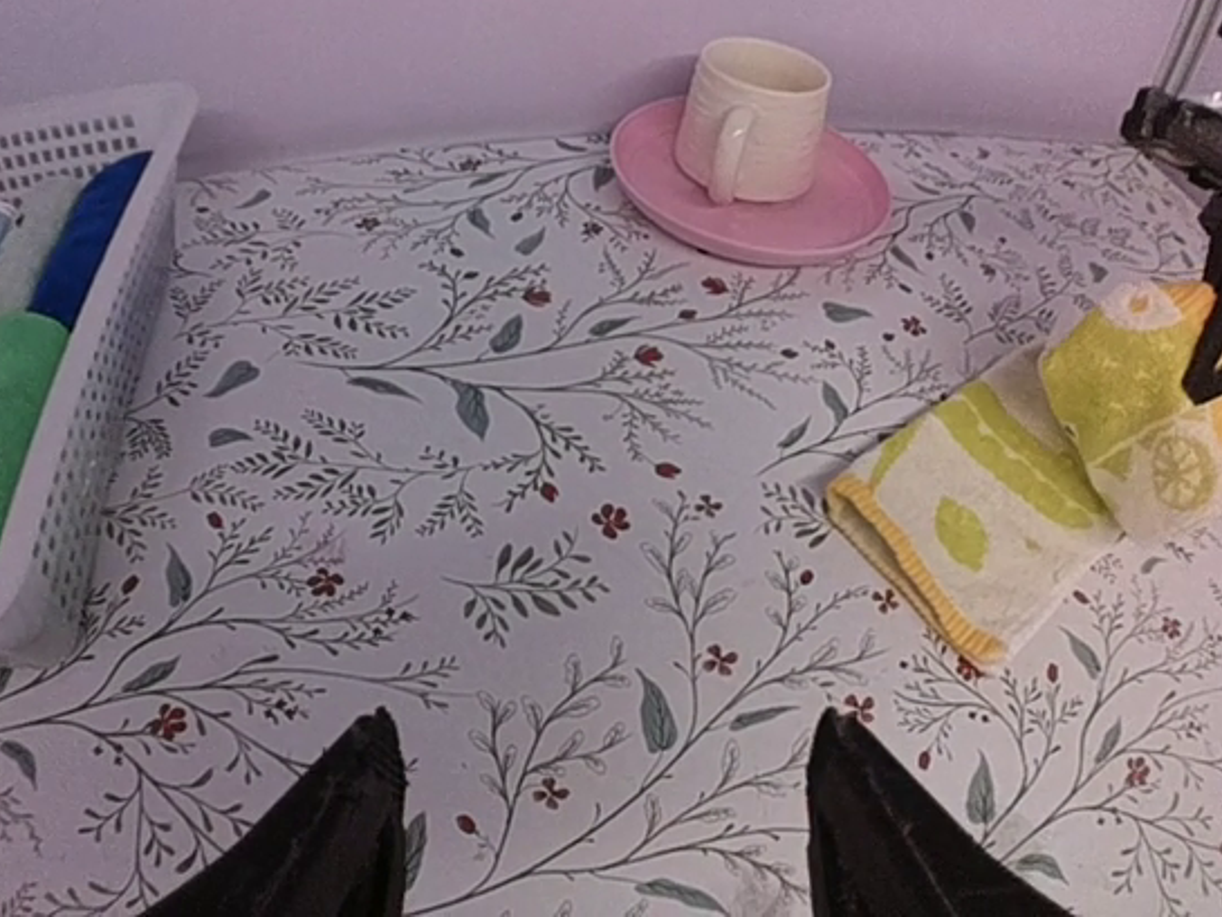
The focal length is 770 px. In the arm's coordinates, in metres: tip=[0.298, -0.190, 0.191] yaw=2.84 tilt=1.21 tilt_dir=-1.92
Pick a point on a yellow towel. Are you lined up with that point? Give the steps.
Yellow towel: at (987, 503)
Going straight down, the gripper lands at: (545, 879)
Gap right in the picture ≈ 0.215 m
Gap up in the picture ≈ 0.165 m
Picture right, in the arm's axes = (cos(yaw), sin(yaw)) = (cos(2.84), sin(2.84)) = (-0.955, 0.297)
Picture up, in the arm's axes = (-sin(yaw), cos(yaw)) = (-0.297, -0.955)
Move = gap right × picture right + gap up × picture up = 0.215 × (-0.955, 0.297) + 0.165 × (-0.297, -0.955) = (-0.254, -0.094) m
Target = tip + move = (0.298, -0.190) + (-0.254, -0.094) = (0.044, -0.284) m
Distance to move = √((-0.254)² + (-0.094)²) = 0.271 m
Lined up (within 0.02 m)? 0.271 ≥ 0.02, so no
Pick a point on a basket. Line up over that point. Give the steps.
Basket: at (16, 619)
Going straight down, the gripper lands at: (545, 879)
Gap right in the picture ≈ -0.178 m
Gap up in the picture ≈ 0.044 m
Picture right, in the arm's axes = (cos(yaw), sin(yaw)) = (cos(2.84), sin(2.84)) = (-0.955, 0.297)
Picture up, in the arm's axes = (-sin(yaw), cos(yaw)) = (-0.297, -0.955)
Move = gap right × picture right + gap up × picture up = -0.178 × (-0.955, 0.297) + 0.044 × (-0.297, -0.955) = (0.157, -0.095) m
Target = tip + move = (0.298, -0.190) + (0.157, -0.095) = (0.455, -0.285) m
Distance to move = √(0.157² + (-0.095)²) = 0.184 m
Lined up to begin with (within 0.02 m)? 0.184 ≥ 0.02, so no
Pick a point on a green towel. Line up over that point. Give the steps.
Green towel: at (7, 355)
Going straight down, the gripper lands at: (545, 879)
Gap right in the picture ≈ -0.246 m
Gap up in the picture ≈ 0.157 m
Picture right, in the arm's axes = (cos(yaw), sin(yaw)) = (cos(2.84), sin(2.84)) = (-0.955, 0.297)
Picture up, in the arm's axes = (-sin(yaw), cos(yaw)) = (-0.297, -0.955)
Move = gap right × picture right + gap up × picture up = -0.246 × (-0.955, 0.297) + 0.157 × (-0.297, -0.955) = (0.188, -0.223) m
Target = tip + move = (0.298, -0.190) + (0.188, -0.223) = (0.486, -0.413) m
Distance to move = √(0.188² + (-0.223)²) = 0.292 m
Lined up to begin with (within 0.02 m)? 0.292 ≥ 0.02, so no
